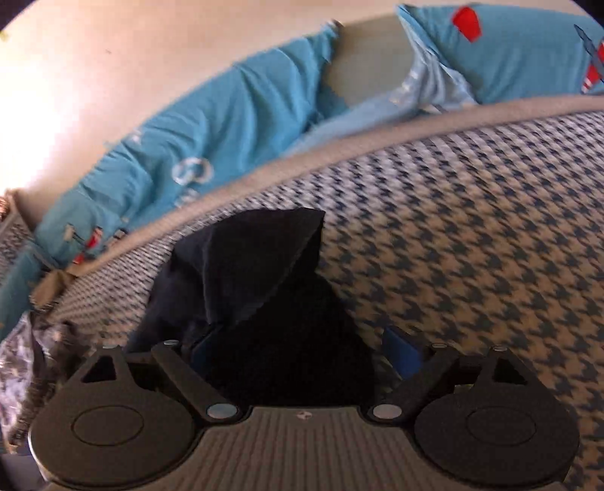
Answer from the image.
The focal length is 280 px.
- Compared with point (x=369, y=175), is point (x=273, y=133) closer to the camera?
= No.
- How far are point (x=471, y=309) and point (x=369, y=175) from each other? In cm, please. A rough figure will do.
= 19
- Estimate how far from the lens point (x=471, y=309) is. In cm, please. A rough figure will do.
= 17
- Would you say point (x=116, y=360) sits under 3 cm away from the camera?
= No.
